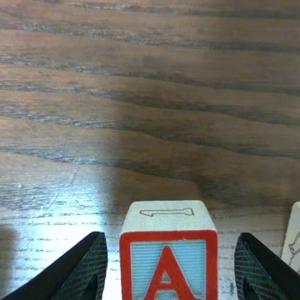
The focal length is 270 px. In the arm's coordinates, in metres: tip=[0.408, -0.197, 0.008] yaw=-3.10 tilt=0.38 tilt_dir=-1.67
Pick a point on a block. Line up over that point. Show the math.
Block: pixel (168, 253)
Going straight down, the gripper lands at: (165, 245)
Gap right in the image ≈ 0.000 m
Gap up in the image ≈ 0.005 m, after correcting for the viewing angle (in raw pixels, the point is below the landing spot)
Image right, in the arm's axes = (cos(yaw), sin(yaw)) = (cos(-3.10), sin(-3.10)) = (-0.999, -0.042)
Image up, in the arm's axes = (-sin(yaw), cos(yaw)) = (0.042, -0.999)
Move = gap right × image right + gap up × image up = 0.000 × (-0.999, -0.042) + 0.005 × (0.042, -0.999) = (0.000, -0.005) m
New position = tip + move = (0.408, -0.197) + (0.000, -0.005) = (0.408, -0.202) m
Distance to move = √(0.000² + (-0.005)²) = 0.005 m
Already lined up (within 0.02 m)? 0.005 < 0.02, so yes
